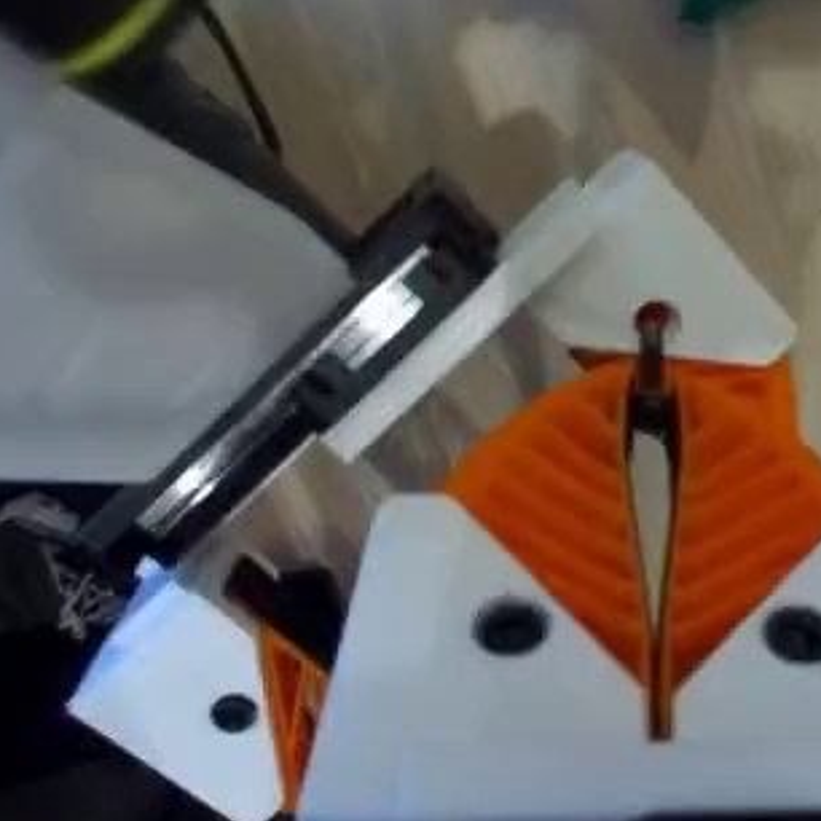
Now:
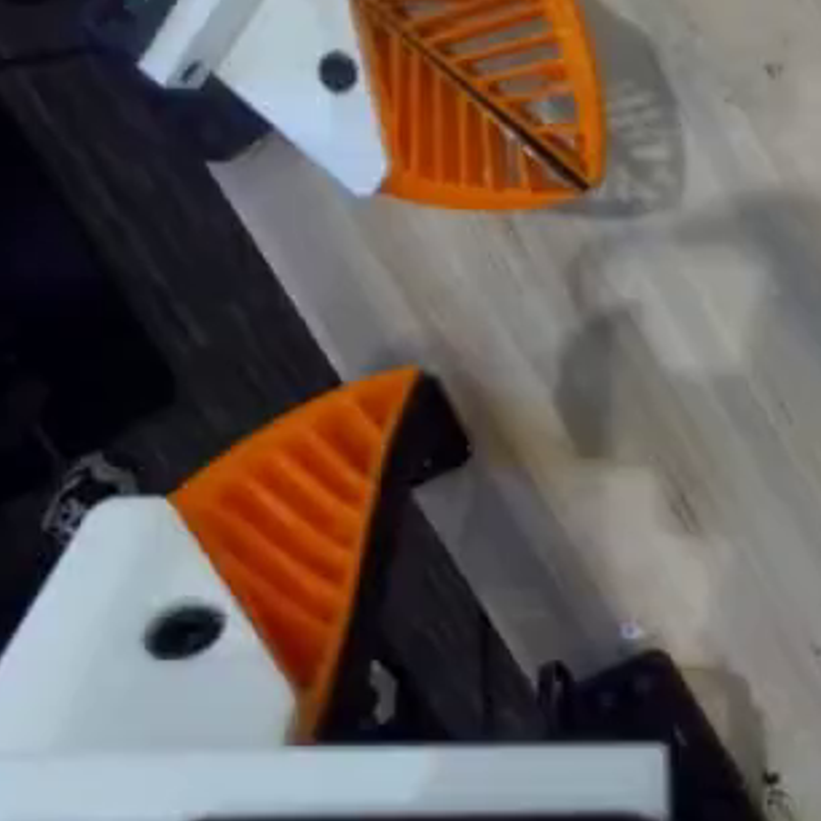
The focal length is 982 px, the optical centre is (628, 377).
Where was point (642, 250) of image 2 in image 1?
hidden
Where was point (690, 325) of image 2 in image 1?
hidden
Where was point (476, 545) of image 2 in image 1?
hidden
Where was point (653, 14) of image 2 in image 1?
hidden
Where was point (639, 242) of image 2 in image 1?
hidden
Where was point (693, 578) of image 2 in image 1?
hidden
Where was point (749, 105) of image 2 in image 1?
hidden
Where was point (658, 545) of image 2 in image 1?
hidden
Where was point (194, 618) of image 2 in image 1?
on the gripper
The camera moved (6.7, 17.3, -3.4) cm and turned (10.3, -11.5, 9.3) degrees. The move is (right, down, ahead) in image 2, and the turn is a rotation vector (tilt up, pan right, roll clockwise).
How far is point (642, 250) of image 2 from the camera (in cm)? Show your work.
In image 1: hidden, so can't triangulate
Estimated depth ≈ 42.7 cm
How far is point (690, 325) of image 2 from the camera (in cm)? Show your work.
In image 1: hidden, so can't triangulate
Estimated depth ≈ 43.0 cm
